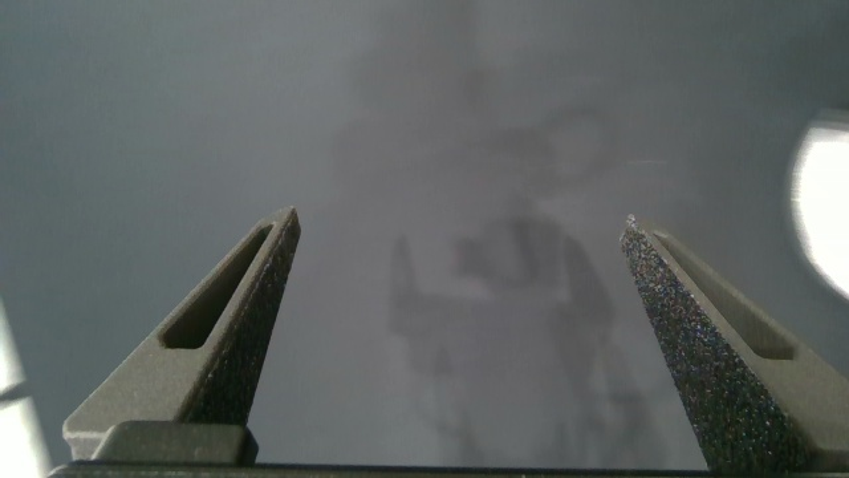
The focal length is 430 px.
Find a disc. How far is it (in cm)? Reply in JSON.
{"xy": [827, 199], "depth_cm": 21.7}
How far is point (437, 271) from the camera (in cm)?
26.4
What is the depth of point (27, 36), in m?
0.305
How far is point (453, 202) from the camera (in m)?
0.260
